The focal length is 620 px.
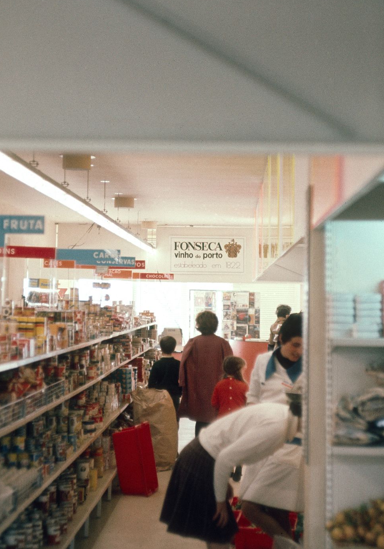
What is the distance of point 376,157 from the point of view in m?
2.19

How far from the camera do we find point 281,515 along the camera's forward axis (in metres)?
4.10

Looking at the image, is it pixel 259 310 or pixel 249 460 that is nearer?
pixel 249 460

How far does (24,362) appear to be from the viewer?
393cm

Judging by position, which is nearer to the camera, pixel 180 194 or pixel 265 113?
pixel 265 113

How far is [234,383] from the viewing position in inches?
189

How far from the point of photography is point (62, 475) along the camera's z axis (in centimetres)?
484

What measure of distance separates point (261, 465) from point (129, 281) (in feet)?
38.4

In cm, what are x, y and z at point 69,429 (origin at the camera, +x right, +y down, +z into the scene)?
(-102, 128, 507)

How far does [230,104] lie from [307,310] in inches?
48.2

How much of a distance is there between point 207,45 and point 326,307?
139 centimetres

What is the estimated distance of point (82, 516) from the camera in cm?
476

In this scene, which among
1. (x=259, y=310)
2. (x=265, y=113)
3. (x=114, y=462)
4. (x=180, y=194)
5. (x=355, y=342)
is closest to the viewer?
(x=265, y=113)

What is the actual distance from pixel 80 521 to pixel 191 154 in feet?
11.1

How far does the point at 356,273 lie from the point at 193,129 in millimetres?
1235

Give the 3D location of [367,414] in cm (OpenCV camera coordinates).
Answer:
(82, 65, 290)

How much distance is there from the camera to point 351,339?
2.93 meters

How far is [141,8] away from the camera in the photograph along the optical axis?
2371 millimetres

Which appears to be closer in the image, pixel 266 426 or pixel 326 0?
pixel 326 0

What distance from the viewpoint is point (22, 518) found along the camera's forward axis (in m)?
3.79

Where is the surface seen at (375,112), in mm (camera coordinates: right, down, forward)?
(647, -572, 2239)

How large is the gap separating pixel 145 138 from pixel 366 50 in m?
0.86

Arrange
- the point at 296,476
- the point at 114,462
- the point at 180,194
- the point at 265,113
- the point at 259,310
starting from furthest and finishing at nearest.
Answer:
the point at 259,310 → the point at 180,194 → the point at 114,462 → the point at 296,476 → the point at 265,113
